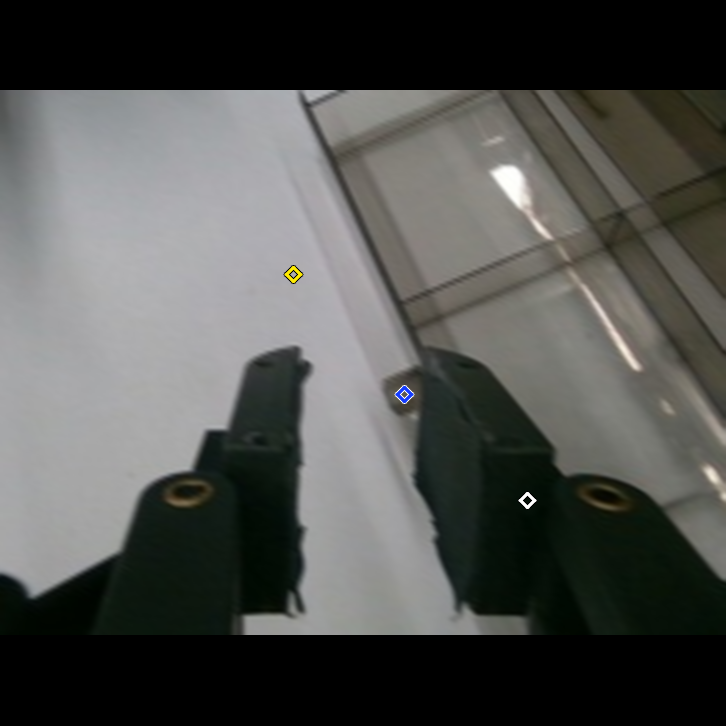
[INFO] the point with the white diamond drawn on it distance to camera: 7.7 centimetres
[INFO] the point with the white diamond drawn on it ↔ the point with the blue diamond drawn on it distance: 10.2 centimetres
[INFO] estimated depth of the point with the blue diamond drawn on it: 17.8 centimetres
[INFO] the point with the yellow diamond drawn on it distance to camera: 20.0 centimetres
